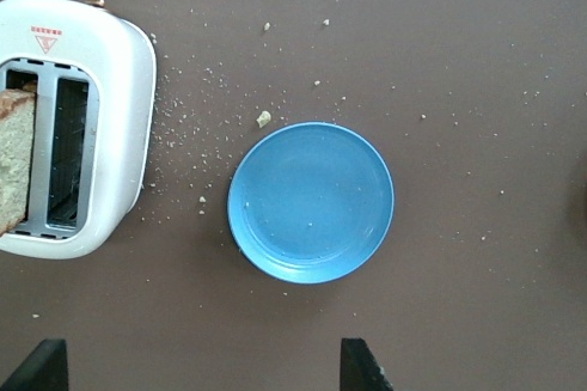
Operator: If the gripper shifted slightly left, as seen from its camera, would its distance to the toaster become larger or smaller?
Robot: Smaller
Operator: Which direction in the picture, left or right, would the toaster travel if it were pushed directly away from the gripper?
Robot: Left
